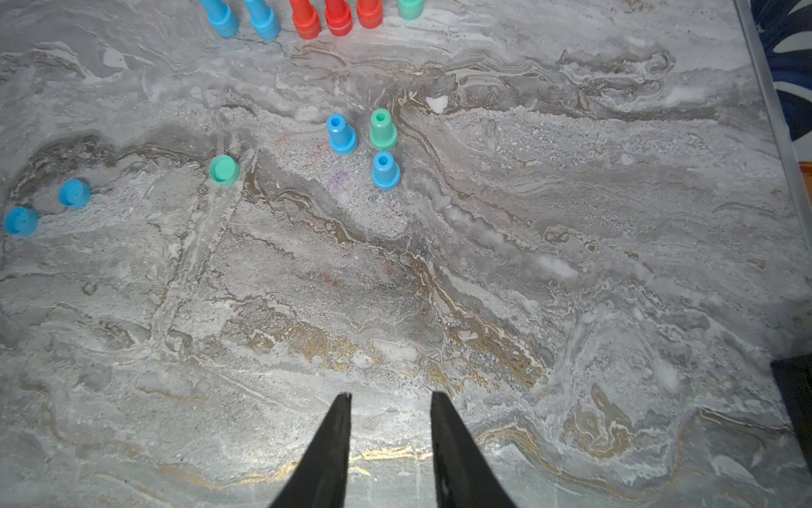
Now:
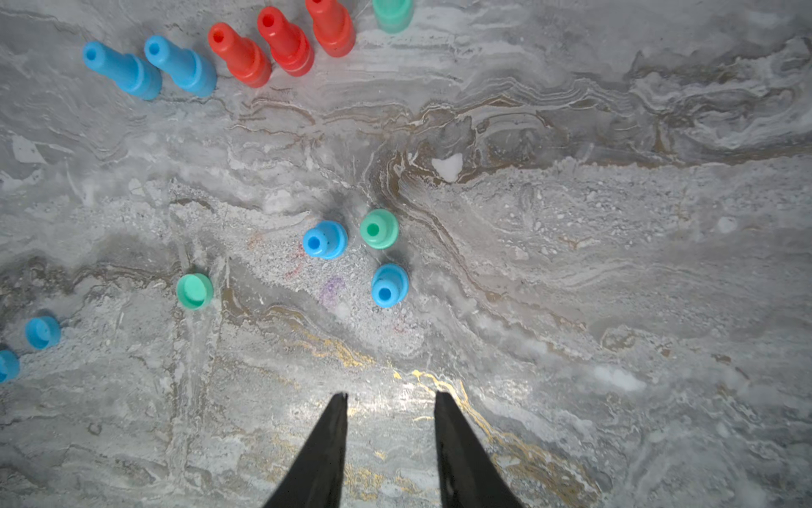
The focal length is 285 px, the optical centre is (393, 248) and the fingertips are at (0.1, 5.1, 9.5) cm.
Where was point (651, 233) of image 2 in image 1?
[577, 160]
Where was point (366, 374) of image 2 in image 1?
[355, 251]
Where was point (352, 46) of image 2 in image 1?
[379, 23]
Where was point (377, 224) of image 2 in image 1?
[382, 126]
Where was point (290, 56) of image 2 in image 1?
[338, 17]
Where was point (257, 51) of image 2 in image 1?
[315, 12]
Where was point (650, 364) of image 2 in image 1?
[580, 256]
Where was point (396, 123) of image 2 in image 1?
[403, 72]
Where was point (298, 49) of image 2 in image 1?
[344, 14]
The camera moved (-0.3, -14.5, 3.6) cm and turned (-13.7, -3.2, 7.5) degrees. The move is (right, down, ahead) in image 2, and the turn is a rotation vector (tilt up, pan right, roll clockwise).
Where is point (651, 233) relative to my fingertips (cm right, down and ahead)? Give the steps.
In image 1: (577, 160)
Lens distortion: small
Without the rotation = (577, 160) rotated by (13.7, 3.2, -7.5) degrees = (606, 42)
Disparity in y = 42 − 233 = -191 px
Pixels from centre = 42 − 248 = -206 px
Depth = (focal length × move down − pixels from centre × move ahead) / disparity = (285 × (-14.5) − (-206) × 3.6) / (-191) = (-4132.5 − (-741.6)) / (-191) = -3390.9 / (-191) = 17.8 cm
Right of the camera ≈ 16.2 cm
Down from the camera ≈ -0.8 cm
From the fingertips = (right, down, depth) − fingertips = (16.2, -0.8, 17.8) − (0.1, 5.1, 9.5) = (16.1, -5.9, 8.3) cm
Between the fingers? no
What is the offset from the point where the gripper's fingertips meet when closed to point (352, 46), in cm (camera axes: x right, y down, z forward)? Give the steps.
In image 1: (379, 23)
Lens distortion: small, but non-square pixels can throw off triangulation
Estimated depth ≈ 20.0 cm
Right of the camera ≈ -2.9 cm
Down from the camera ≈ -13.2 cm
From the fingertips = (right, down, depth) − fingertips = (-2.9, -13.2, 20.0) − (0.1, 5.1, 9.5) = (-3.0, -18.3, 10.5) cm
Between the fingers? no
